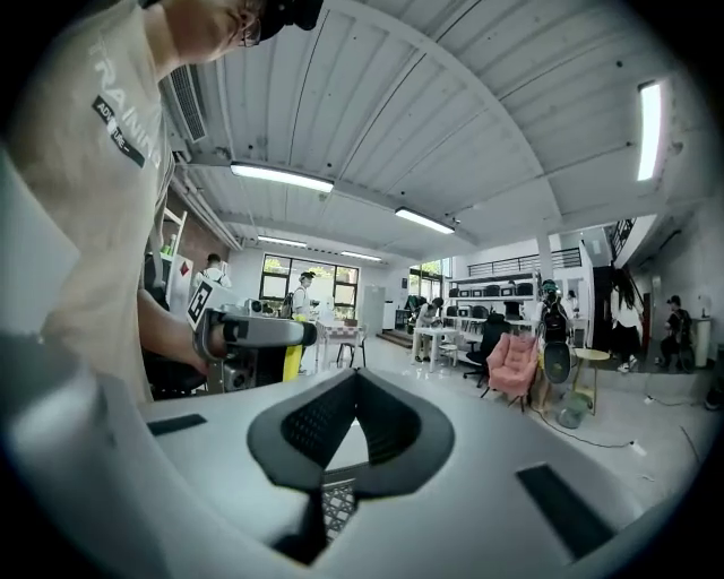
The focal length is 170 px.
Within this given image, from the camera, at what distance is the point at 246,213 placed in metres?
3.196

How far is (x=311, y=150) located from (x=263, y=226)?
8.009 ft

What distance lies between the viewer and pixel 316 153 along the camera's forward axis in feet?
5.561

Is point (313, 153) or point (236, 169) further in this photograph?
point (313, 153)

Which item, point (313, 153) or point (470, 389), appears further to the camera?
point (470, 389)

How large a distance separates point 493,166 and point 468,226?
5.505ft

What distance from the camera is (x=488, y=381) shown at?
7.326 feet

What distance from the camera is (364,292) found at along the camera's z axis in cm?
583.0

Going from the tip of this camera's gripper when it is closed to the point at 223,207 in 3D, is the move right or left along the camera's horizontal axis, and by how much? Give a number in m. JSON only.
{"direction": "left", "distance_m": 2.920}

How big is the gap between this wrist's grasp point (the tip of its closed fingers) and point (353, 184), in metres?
2.660

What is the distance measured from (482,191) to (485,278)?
5.796 ft

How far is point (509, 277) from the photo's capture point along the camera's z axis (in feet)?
8.441

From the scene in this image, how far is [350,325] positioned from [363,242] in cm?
247.6

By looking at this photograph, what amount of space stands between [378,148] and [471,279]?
3.056 metres

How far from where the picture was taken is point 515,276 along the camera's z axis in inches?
96.82

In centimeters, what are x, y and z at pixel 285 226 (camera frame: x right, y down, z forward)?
(-173.0, -140.2, 364.2)

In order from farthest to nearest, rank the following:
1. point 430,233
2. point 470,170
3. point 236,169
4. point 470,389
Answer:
1. point 430,233
2. point 470,389
3. point 470,170
4. point 236,169

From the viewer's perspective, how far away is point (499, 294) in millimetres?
2630

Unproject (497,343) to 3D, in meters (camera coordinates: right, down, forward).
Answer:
(2.228, 0.914, 2.269)

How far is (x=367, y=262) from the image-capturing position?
231.42 inches

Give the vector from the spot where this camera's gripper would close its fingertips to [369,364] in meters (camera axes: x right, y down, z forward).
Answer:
(0.182, 1.471, 3.066)

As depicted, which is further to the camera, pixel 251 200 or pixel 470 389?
pixel 251 200

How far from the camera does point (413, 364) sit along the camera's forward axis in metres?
3.249

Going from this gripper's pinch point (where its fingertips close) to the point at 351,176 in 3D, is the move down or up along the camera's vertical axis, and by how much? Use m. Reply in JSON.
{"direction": "up", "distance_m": 1.586}

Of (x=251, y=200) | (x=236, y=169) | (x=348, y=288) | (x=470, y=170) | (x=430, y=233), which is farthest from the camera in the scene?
(x=348, y=288)

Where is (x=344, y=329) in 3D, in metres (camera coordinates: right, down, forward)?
(-0.249, 0.662, 2.600)

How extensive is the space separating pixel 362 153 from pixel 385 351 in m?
4.104
